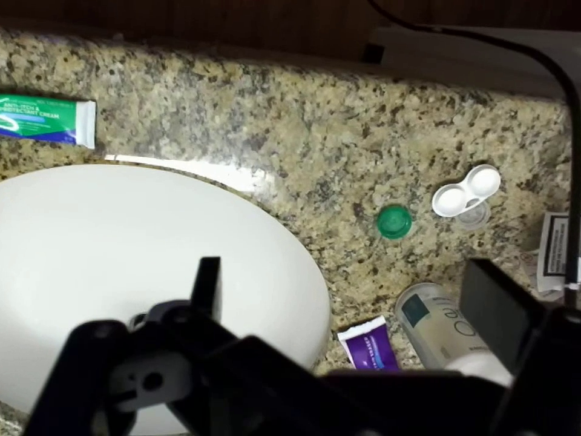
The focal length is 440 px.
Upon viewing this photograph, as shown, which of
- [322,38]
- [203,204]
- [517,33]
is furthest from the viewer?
[322,38]

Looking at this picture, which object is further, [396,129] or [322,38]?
[322,38]

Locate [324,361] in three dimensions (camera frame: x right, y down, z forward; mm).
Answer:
(37, 159, 494)

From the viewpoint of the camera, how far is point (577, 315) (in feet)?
0.396

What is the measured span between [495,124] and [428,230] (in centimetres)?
11.1

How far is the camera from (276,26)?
1.092 m

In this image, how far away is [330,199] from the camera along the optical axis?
0.411m

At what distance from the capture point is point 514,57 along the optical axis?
0.546 metres

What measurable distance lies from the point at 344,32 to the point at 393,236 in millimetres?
842

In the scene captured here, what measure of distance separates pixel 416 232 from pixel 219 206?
19.1cm

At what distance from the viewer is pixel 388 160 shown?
0.402 meters

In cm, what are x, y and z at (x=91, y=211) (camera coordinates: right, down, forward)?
(-17.9, -0.6, 38.9)

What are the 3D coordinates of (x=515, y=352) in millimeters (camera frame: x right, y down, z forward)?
(65, 39, 134)

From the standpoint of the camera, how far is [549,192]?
438 millimetres

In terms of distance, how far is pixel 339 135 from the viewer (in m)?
0.385

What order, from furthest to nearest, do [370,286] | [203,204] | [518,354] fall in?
[370,286] > [203,204] > [518,354]

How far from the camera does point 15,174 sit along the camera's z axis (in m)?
0.361

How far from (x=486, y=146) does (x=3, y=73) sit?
405 mm

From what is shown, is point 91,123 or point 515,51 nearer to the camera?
point 91,123

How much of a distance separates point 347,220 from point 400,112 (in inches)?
4.21

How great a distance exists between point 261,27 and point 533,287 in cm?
87.4

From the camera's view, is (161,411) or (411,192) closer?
(411,192)

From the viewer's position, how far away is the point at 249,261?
433 millimetres
